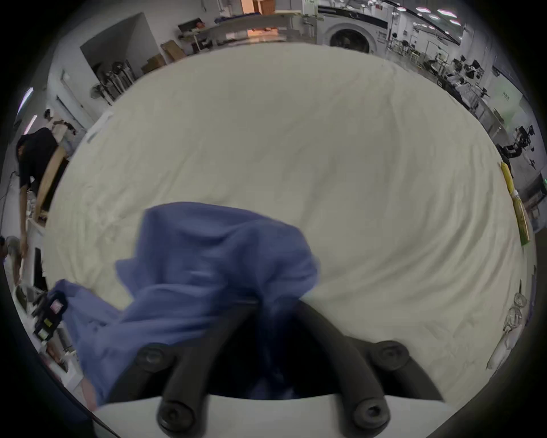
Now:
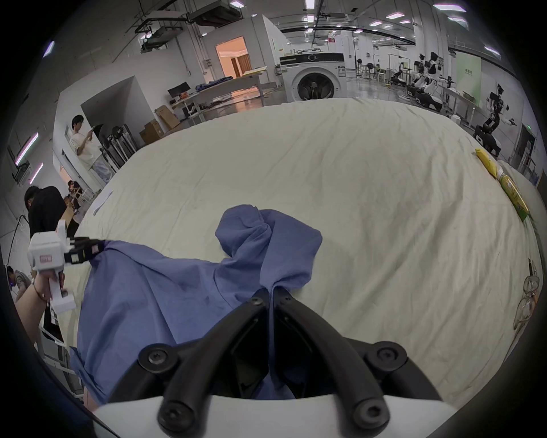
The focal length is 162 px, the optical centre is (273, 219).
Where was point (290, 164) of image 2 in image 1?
[351, 94]
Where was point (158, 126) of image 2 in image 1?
[162, 60]
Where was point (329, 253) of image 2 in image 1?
[406, 193]
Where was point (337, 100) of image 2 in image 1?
[381, 59]
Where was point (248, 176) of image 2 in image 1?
[301, 92]
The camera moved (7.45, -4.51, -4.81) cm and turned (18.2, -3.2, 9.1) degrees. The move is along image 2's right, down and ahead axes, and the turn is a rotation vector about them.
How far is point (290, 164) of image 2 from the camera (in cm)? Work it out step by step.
Same point in image 1: (351, 94)
Lens distortion: too large to triangulate
Depth by eye: about 27.8 cm
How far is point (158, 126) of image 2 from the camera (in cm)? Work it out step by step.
Same point in image 1: (162, 60)
Lens distortion: too large to triangulate
Depth by eye: about 358.2 cm
